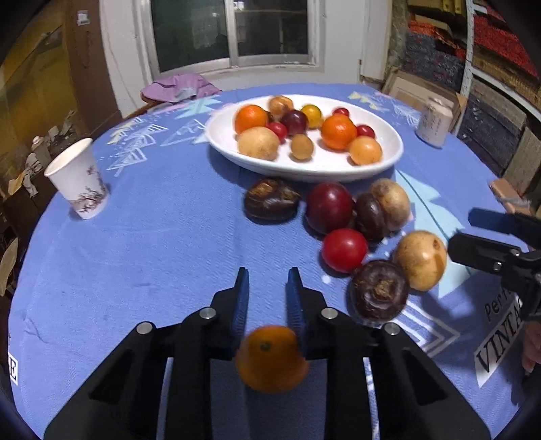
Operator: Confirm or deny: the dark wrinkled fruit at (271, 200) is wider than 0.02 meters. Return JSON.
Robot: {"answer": true}
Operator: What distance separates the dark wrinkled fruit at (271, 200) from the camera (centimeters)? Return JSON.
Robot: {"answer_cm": 16.1}
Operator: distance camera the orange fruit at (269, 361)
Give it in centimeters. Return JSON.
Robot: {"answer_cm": 8.0}
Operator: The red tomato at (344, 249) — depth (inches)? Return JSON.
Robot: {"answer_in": 4.9}
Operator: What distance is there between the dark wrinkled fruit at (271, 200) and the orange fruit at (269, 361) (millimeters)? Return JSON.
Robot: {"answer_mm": 114}
